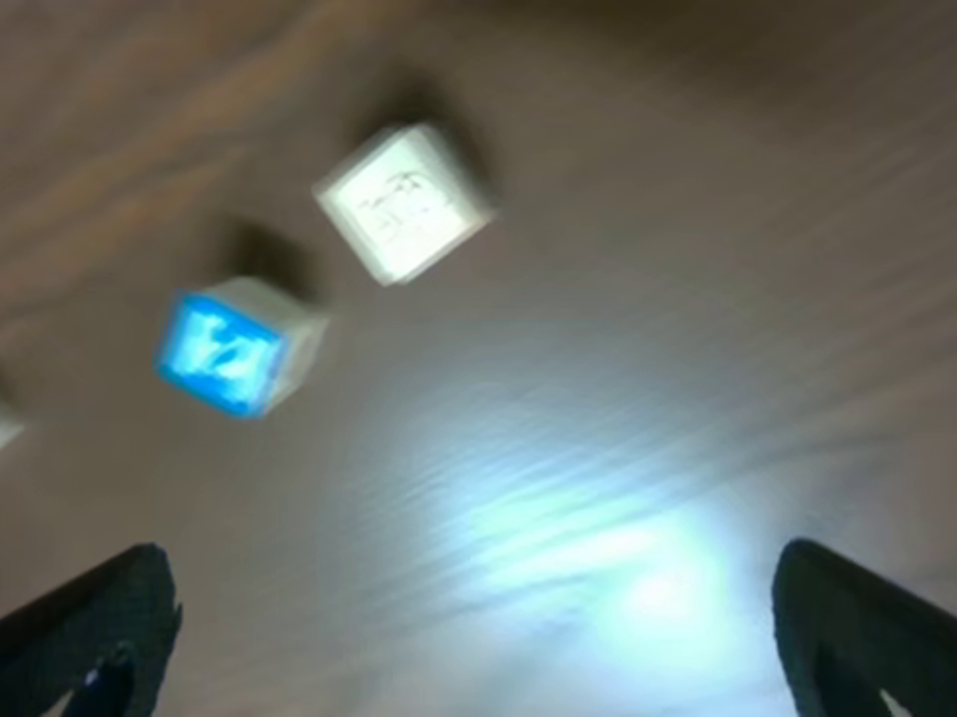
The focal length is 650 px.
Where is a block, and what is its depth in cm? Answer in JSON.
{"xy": [405, 208], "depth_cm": 16.7}
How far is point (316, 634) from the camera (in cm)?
25.0
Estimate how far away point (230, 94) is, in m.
0.20
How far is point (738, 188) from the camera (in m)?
0.18
